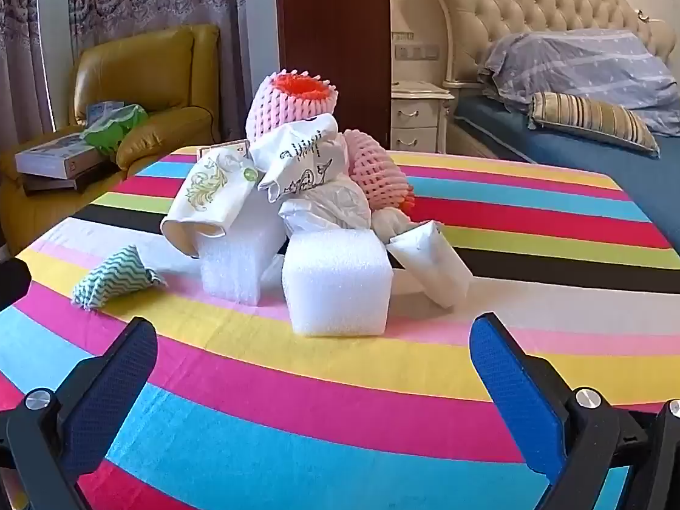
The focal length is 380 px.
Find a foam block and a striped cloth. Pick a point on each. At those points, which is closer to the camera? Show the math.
Foam block: pixel (337, 276), depth ≈ 23.4 cm
Striped cloth: pixel (293, 468), depth ≈ 16.5 cm
Depths: 16.5 < 23.4
Closer to the camera: striped cloth
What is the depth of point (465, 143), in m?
1.77
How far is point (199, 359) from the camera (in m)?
0.24
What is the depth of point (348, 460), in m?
0.17
